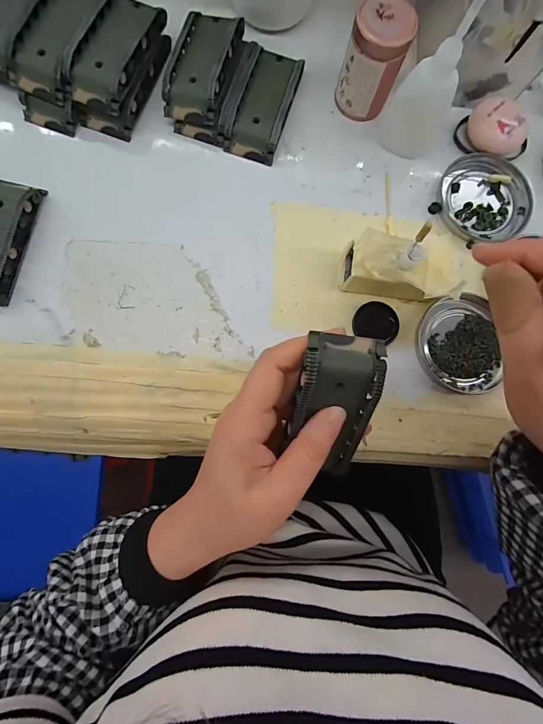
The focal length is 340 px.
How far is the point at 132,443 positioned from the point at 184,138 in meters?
0.253

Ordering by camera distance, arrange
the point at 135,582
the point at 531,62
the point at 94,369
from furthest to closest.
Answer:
the point at 531,62 > the point at 94,369 > the point at 135,582

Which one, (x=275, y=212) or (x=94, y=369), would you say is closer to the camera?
(x=94, y=369)

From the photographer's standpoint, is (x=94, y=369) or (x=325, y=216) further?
(x=325, y=216)

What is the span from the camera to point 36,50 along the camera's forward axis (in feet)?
0.849

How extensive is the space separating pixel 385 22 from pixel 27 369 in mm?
353

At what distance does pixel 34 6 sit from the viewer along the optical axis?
26.1cm

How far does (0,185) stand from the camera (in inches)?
10.40

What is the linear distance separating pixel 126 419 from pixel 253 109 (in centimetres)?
26.8

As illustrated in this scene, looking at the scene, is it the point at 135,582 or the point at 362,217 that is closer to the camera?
the point at 135,582

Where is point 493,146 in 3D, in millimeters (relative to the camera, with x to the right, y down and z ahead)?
(190, -185, 295)

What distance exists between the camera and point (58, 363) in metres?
0.250

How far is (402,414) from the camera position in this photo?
0.881ft

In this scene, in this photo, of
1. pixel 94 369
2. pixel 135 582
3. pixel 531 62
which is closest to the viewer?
pixel 135 582

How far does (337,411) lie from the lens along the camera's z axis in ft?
0.632

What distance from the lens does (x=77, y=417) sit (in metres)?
0.247

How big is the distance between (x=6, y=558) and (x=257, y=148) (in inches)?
32.01

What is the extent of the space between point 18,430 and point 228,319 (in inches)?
6.70

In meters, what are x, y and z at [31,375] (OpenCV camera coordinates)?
(-0.171, 0.010, 0.244)

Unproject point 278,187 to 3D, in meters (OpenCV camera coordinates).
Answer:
(0.006, -0.147, 0.291)

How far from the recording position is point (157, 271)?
0.273 m

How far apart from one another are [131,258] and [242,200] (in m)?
0.103

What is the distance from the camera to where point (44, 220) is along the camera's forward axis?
0.271m
